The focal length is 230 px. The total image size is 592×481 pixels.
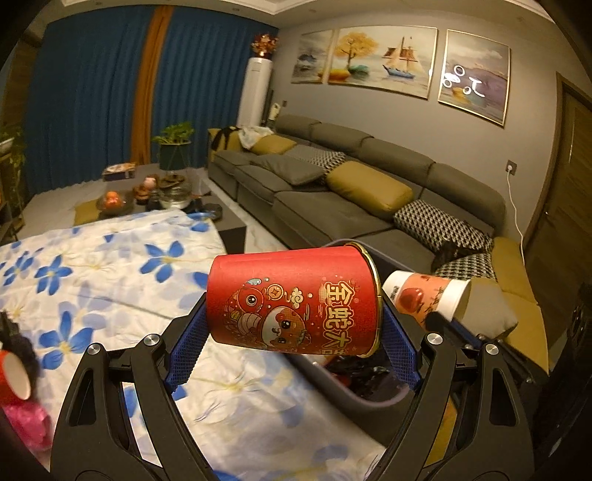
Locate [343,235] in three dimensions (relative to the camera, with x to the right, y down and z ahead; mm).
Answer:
(264, 1, 1162)

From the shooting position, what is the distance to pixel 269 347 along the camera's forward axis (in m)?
0.104

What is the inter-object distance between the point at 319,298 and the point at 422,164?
1706 mm

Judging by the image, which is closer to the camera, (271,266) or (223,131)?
(271,266)

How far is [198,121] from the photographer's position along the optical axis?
2638mm

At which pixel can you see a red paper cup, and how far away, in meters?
(292, 302), 0.099 meters

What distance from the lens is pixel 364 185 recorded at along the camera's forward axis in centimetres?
151.9

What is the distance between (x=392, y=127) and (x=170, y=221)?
194.7 cm

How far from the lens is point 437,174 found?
1.333 meters

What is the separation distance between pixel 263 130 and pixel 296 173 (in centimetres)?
105.3

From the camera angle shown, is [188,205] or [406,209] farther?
[406,209]

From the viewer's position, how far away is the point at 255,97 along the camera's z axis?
2640mm

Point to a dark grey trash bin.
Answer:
(370, 399)

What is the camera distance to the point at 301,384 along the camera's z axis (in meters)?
0.208

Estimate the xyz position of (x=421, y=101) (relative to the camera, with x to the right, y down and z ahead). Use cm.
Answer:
(107.4, -112.4, 141.7)

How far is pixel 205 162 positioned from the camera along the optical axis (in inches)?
117.30

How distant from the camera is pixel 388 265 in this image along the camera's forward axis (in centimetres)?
34.9

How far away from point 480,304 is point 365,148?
164.6cm

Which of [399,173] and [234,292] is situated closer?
[234,292]
